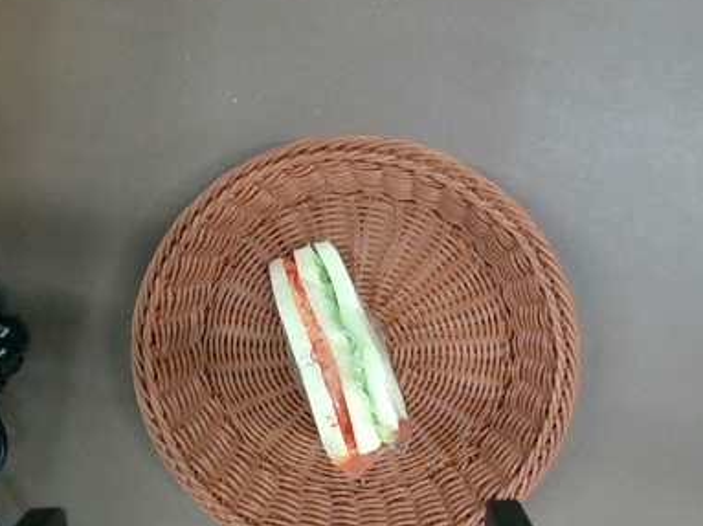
measured depth of the spot at (636, 519):
20 inches.
depth of the spot at (177, 376):
19 inches.
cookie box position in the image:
No cookie box visible.
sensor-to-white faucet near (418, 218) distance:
Not in frame.
can see the basket:
Yes.
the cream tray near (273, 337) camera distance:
Cream tray not found.
farther target (the spot at (268, 437), the sandwich):
The spot at (268, 437).
